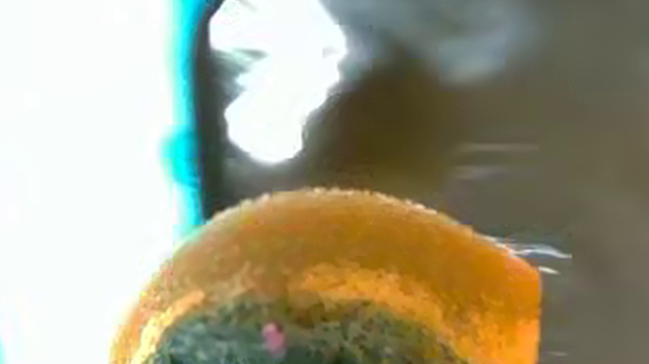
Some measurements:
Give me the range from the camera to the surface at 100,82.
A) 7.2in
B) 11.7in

A

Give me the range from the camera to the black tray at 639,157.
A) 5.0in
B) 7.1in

B

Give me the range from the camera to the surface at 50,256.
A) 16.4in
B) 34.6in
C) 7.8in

C

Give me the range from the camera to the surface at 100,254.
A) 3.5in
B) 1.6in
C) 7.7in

C

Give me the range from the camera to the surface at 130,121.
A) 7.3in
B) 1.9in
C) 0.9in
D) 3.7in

A

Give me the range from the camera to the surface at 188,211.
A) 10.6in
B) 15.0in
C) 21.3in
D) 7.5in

D

